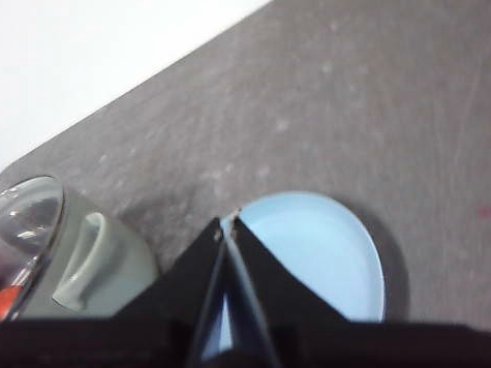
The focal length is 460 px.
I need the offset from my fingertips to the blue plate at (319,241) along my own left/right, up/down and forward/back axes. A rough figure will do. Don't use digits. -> seven centimetres right, fourteen centimetres down, twenty centimetres forward
